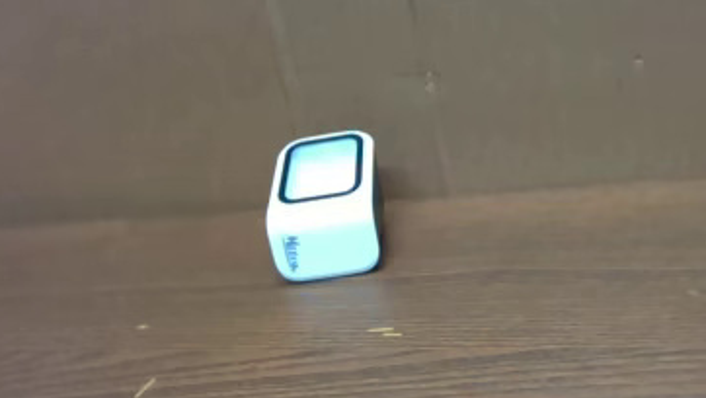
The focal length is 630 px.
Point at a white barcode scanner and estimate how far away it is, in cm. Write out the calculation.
Position in the image: (324, 211)
Edge pixels: (268, 215), (380, 198)
Apparent size = √((380 − 268)² + (215 − 198)²) = 113 px
Real size ≈ 9.4 cm
Distance = focal length × real size ÷ apparent size = 630 × 9.4 ÷ 113 = 52.4 cm
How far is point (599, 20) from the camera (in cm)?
55.1
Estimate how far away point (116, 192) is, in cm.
76.2
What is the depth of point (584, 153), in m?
0.61
